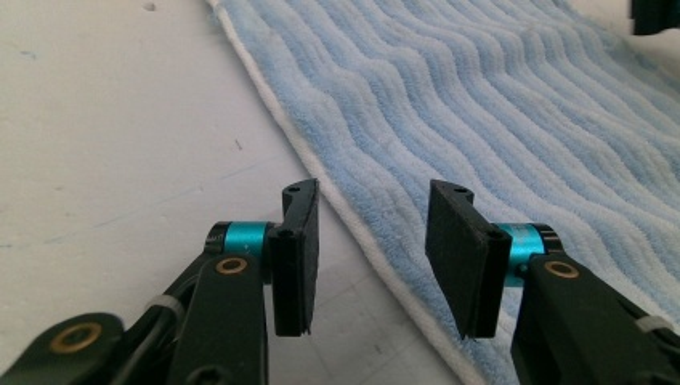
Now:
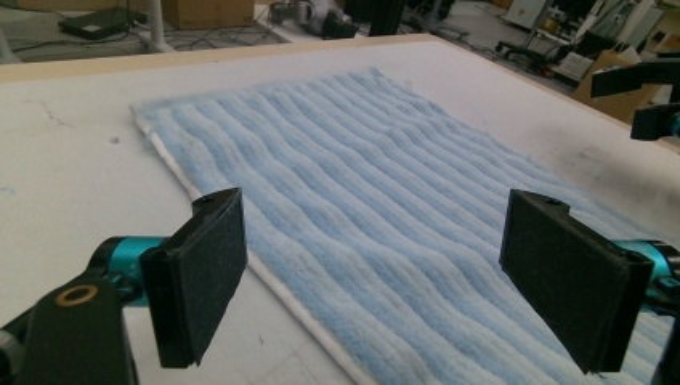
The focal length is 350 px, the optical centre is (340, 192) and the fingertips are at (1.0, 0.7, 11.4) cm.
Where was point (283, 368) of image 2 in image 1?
[336, 302]
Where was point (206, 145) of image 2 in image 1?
[284, 42]
